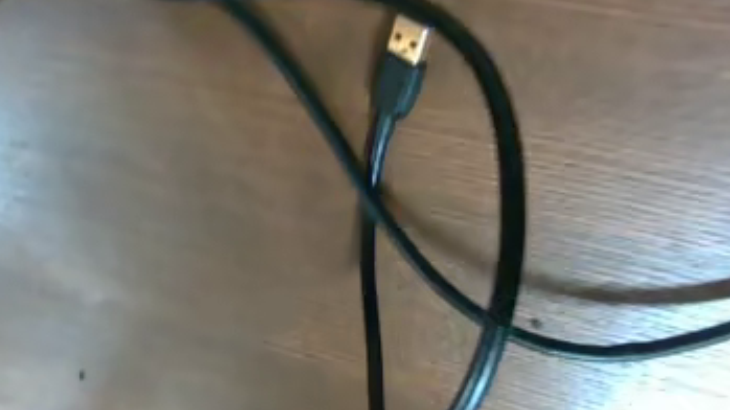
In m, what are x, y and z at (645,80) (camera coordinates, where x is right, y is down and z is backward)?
(0.082, -0.037, -0.211)

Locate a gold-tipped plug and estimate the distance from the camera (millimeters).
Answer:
(406, 47), 212 millimeters

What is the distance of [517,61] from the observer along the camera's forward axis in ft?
0.712

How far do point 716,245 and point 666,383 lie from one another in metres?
0.054

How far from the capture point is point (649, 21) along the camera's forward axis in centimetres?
20.5

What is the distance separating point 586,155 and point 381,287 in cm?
8.6

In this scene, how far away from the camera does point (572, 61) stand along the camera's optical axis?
0.214m

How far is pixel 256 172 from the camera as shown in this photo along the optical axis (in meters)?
0.254

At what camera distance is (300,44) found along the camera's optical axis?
0.231 meters

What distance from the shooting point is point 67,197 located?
279 mm

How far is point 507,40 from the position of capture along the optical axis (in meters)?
0.215

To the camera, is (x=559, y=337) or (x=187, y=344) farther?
(x=187, y=344)

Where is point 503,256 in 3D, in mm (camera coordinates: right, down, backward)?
(47, 18, -242)

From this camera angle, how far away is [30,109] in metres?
0.268

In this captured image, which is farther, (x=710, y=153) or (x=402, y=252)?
(x=402, y=252)

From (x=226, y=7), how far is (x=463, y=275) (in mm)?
126

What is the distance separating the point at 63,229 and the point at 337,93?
14.2cm

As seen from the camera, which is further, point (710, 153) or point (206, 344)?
point (206, 344)
